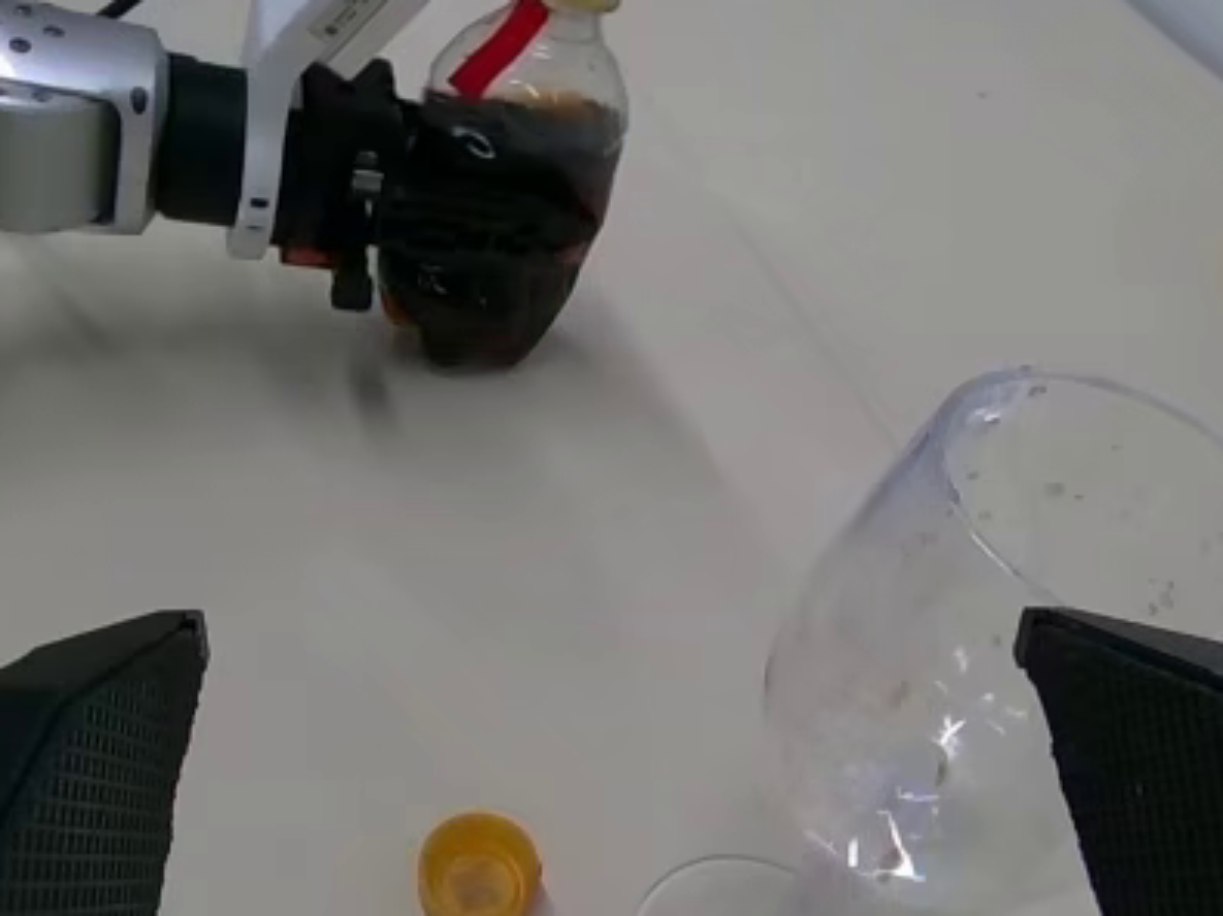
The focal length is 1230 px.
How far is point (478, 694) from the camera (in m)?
0.351
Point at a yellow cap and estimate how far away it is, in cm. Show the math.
Pixel: (481, 858)
Edges: (419, 877), (540, 877)
Apparent span = 540 - 419 = 121 px
True span ≈ 3.1 cm
Distance = focal length · true span / apparent span = 1230 · 3.1 / 121 = 31.5 cm
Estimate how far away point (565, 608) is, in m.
0.369
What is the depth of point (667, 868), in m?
0.315
